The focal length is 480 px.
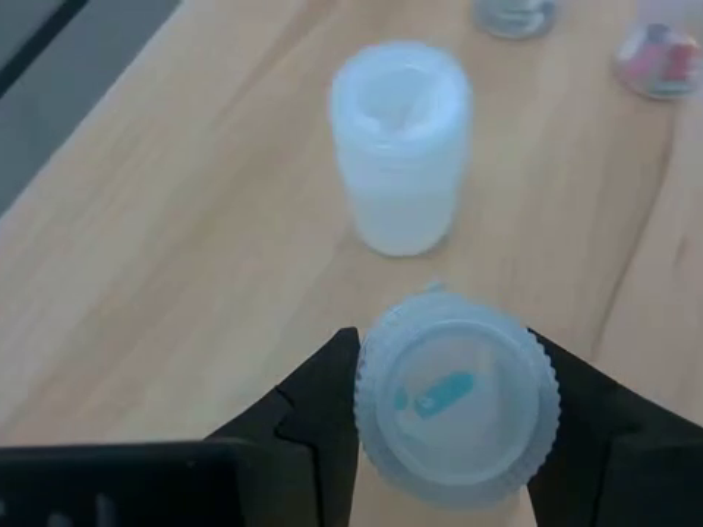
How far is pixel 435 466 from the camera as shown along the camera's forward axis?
0.073m

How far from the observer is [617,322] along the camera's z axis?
0.895 feet

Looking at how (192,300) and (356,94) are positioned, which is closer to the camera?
(356,94)

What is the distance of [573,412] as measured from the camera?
6.8 centimetres

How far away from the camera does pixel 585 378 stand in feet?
0.248

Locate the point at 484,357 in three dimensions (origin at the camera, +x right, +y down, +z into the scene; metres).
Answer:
(0.021, 0.015, 0.075)

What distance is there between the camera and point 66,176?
170mm

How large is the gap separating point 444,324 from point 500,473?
0.025 metres

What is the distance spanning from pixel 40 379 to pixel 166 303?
0.139 ft

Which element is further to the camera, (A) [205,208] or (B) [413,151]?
(A) [205,208]

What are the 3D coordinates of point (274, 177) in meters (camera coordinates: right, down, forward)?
(-0.025, -0.029, 0.161)

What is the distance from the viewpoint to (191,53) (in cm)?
18.2

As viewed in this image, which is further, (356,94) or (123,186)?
(123,186)

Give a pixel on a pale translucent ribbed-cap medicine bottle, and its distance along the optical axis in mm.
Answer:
(456, 398), 75 mm

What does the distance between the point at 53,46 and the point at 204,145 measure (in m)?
1.671

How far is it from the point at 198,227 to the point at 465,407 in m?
0.113

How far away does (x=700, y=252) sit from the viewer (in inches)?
11.03

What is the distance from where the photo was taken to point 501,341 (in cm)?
7.5
